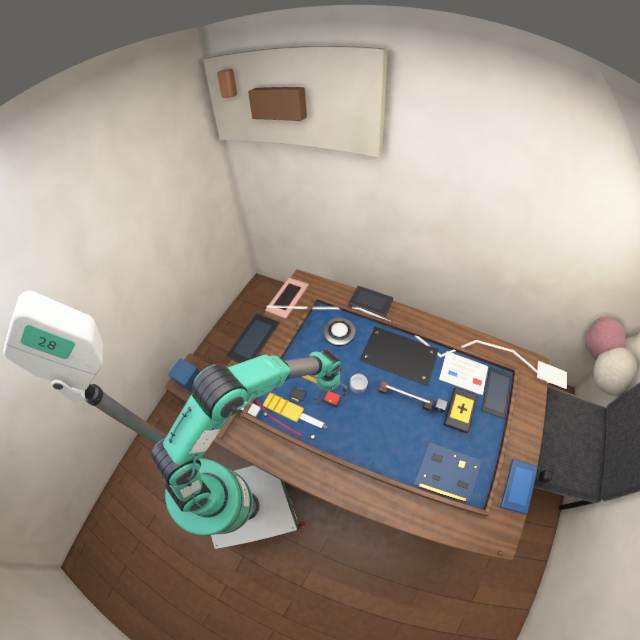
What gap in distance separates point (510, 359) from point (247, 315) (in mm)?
2285

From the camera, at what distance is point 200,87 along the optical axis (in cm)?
160.2

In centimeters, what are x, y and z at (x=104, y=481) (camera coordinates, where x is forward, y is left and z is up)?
(191.2, 180.7, -135.4)

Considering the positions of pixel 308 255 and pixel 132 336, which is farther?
pixel 308 255

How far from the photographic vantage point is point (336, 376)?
1245 mm

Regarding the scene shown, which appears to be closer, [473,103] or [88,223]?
[473,103]

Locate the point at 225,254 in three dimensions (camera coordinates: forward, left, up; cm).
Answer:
(266.4, 85.1, 59.0)

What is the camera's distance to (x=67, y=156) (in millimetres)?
1047

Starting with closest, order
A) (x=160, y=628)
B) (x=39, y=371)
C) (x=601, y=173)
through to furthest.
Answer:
1. (x=39, y=371)
2. (x=601, y=173)
3. (x=160, y=628)

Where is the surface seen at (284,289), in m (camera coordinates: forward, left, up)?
(2.087, 0.241, 0.207)

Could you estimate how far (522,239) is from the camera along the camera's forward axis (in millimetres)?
1614

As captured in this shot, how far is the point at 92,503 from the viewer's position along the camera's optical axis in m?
1.790

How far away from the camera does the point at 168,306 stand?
221.0cm

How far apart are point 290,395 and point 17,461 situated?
1.863 meters

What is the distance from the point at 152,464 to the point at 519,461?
2581 millimetres

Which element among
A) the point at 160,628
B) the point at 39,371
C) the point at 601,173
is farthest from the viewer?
the point at 160,628

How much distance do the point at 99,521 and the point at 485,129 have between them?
12.570 feet

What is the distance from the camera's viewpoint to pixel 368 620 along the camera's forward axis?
4.482 feet

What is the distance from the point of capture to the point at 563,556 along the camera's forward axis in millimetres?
1274

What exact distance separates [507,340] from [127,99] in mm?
3228

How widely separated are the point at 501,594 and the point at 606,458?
4.041ft

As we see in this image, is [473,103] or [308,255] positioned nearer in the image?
[473,103]

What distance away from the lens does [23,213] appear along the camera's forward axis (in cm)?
94.3
